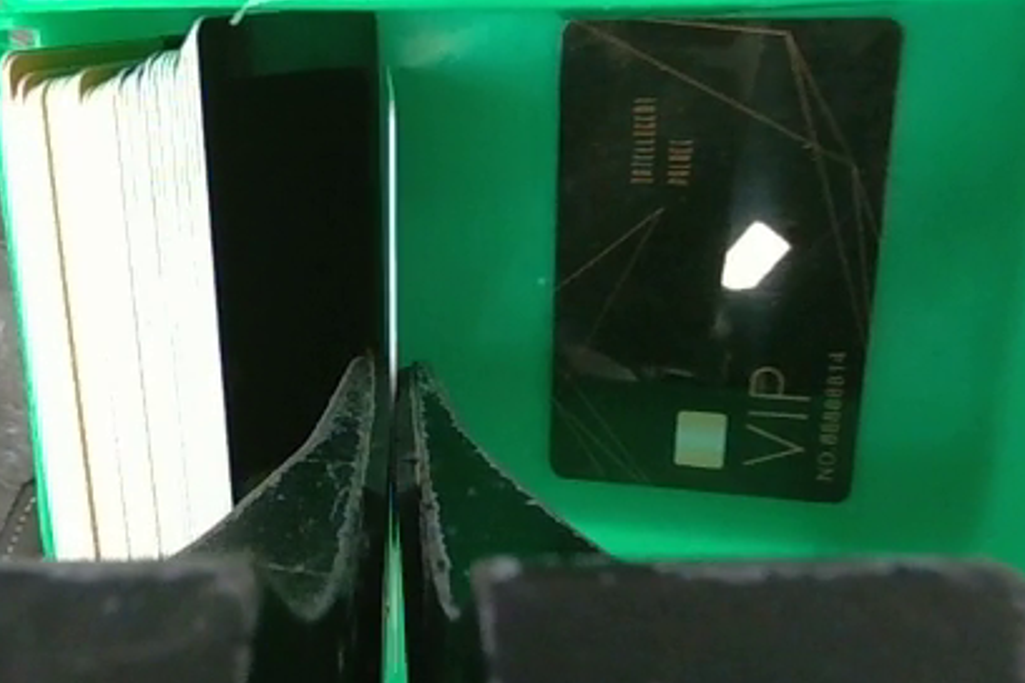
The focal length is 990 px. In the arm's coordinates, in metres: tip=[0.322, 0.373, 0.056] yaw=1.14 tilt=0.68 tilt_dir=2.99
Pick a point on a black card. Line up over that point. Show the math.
Black card: pixel (724, 146)
Where the gripper would land: (431, 318)
Gap right in the image ≈ 0.050 m
Gap up in the image ≈ 0.033 m
Image right, in the arm's axes = (cos(yaw), sin(yaw)) = (cos(1.14), sin(1.14)) = (0.418, 0.909)
Image up, in the arm's axes = (-sin(yaw), cos(yaw)) = (-0.909, 0.418)
Move = gap right · image right + gap up · image up = 0.050 · (0.418, 0.909) + 0.033 · (-0.909, 0.418) = (-0.009, 0.059) m
Target = tip + move = (0.322, 0.373) + (-0.009, 0.059) = (0.313, 0.432) m
Length of the move = √((-0.009)² + 0.059²) = 0.060 m
Lined up before the move (within 0.02 m)? 0.060 ≥ 0.02, so no
